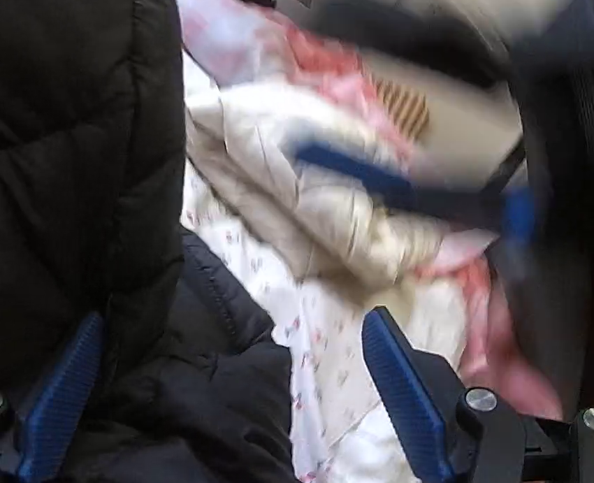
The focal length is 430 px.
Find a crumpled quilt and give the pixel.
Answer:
(302, 172)

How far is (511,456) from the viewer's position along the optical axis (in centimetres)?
6.1

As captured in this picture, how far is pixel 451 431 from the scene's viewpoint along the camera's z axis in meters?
0.076

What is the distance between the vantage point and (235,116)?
17.38 inches

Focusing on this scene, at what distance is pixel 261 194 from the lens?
1.458 feet

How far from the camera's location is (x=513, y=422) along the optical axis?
7.1 cm

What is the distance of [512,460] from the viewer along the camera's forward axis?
2.39 inches

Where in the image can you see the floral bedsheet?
(344,368)

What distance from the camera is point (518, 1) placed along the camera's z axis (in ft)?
3.627

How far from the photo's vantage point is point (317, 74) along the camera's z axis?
3.078 ft
